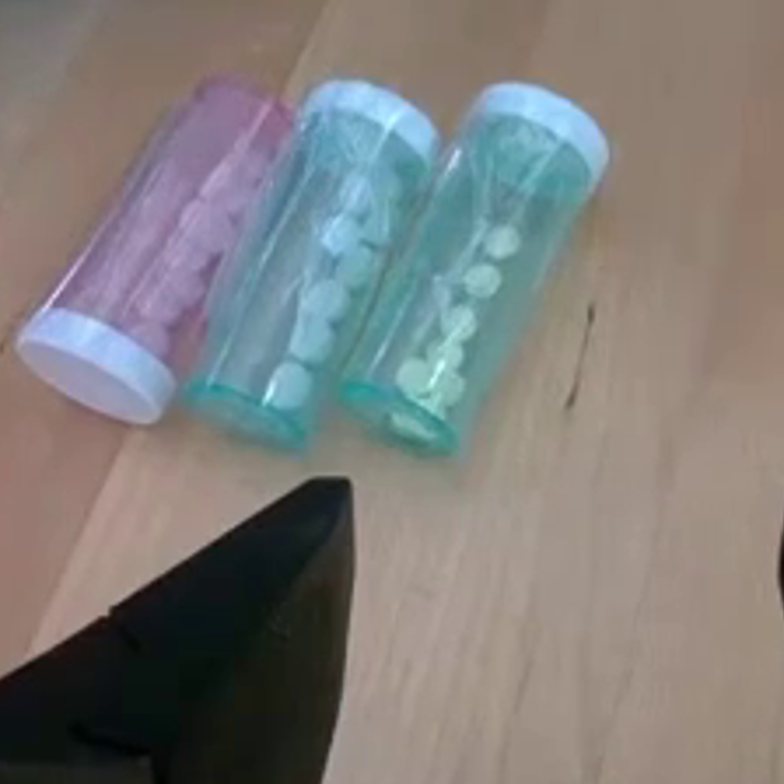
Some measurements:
[request] will need to grip the teal-tinted bottle at (523,166), how wide is it
Reply in plain English.
[reply] The teal-tinted bottle at (523,166) is roughly 1.0 inches across.
[request] Looking at this photo, what's the depth of the teal-tinted bottle at (523,166)? Reply in plain English.
[reply] The picture puts the teal-tinted bottle at (523,166) at a depth of 7.8 inches.
[request] Could you work out the distance between the pale round cap at (89,358) and the teal-tinted bottle at (523,166)? Reply in plain English.
[reply] The estimated distance from the teal-tinted bottle at (523,166) to the pale round cap at (89,358) is 3.2 inches.
[request] Tell me the actual length of the teal-tinted bottle at (523,166). Reply in plain English.
[reply] The actual length of the teal-tinted bottle at (523,166) is close to 2.6 inches.
